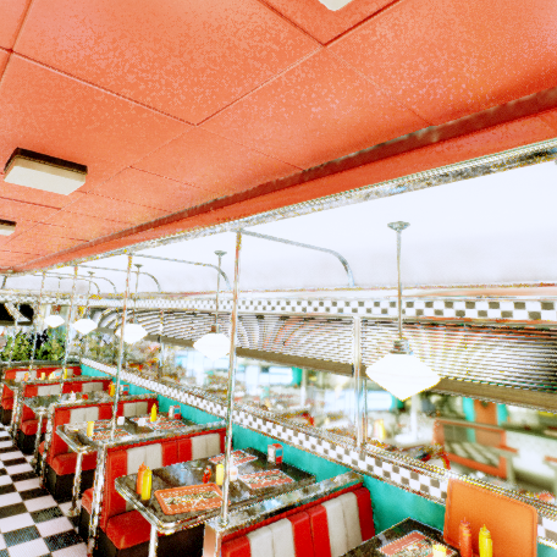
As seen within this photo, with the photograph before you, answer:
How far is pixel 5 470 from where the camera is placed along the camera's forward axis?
585 centimetres

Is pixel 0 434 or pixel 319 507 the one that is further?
pixel 0 434

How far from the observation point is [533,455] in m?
2.96

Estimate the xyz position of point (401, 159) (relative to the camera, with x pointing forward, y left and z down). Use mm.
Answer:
(1580, -488, -488)

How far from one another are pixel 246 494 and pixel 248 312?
212 cm

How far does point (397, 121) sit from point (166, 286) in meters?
5.68

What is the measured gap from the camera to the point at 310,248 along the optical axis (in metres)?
3.54

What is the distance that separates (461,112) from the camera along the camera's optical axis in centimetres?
142

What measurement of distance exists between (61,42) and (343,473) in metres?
4.07

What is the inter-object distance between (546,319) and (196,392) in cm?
451

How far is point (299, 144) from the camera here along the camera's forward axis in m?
1.70

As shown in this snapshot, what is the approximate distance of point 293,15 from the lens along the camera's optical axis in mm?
949

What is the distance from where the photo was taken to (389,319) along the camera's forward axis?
3.72m

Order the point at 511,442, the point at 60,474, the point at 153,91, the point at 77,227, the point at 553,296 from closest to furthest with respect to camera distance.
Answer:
the point at 153,91 < the point at 553,296 < the point at 511,442 < the point at 77,227 < the point at 60,474

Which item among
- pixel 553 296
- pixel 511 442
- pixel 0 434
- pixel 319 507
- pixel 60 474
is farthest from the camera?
pixel 0 434

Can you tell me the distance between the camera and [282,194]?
6.74 feet

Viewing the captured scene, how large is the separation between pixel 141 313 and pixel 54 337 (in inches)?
162

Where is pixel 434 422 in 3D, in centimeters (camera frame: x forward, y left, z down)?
(345, -126, 115)

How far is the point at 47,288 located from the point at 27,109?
344 inches

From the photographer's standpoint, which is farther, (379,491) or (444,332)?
(379,491)

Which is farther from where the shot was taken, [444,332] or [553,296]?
[444,332]

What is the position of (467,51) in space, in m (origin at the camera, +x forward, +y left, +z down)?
(1.09, -0.53, -0.64)

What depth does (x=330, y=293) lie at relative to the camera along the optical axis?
4.10m
